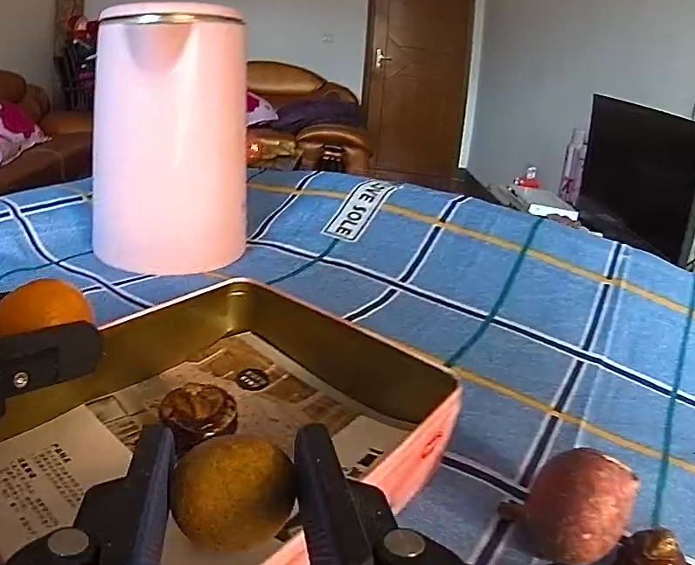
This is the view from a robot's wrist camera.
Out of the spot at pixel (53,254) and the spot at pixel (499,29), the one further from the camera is the spot at pixel (499,29).
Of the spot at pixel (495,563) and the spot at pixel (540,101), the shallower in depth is the spot at pixel (495,563).
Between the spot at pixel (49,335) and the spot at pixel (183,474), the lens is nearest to the spot at pixel (183,474).
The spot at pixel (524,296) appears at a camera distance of 41.0 cm.
